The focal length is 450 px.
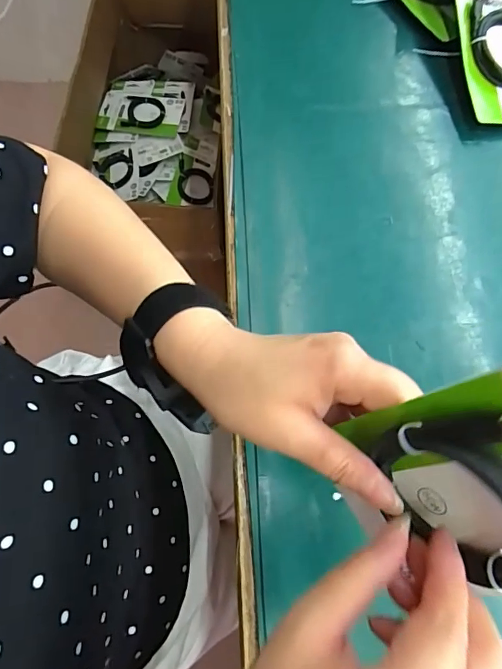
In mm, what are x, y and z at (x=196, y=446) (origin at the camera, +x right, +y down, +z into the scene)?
(-56, 116, 476)

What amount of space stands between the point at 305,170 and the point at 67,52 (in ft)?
3.570

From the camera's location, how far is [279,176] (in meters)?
0.426

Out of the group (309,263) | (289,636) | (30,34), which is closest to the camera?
(289,636)

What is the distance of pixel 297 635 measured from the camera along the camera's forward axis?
0.598 ft

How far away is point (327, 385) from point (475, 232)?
288 mm

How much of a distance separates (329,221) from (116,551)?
0.314 metres

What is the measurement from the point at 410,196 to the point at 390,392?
283 mm

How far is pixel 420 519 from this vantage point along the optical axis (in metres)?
0.223

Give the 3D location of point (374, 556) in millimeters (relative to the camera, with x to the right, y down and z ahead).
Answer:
(53, 95, 194)

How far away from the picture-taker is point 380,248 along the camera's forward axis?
0.398 m

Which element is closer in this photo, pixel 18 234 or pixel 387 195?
pixel 18 234

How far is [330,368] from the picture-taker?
0.673 ft

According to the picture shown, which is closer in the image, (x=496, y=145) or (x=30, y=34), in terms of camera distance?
(x=496, y=145)

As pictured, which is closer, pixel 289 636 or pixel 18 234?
pixel 289 636

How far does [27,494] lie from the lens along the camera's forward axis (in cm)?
22.9

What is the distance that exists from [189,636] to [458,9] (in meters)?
0.691

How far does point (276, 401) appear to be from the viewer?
211mm

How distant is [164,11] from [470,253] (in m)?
1.007

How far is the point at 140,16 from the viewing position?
3.518ft

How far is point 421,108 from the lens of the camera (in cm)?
44.7

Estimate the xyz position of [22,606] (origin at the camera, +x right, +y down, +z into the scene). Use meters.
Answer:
(-0.108, 0.129, 0.220)

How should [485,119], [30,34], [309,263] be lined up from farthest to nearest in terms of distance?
[30,34] > [485,119] > [309,263]
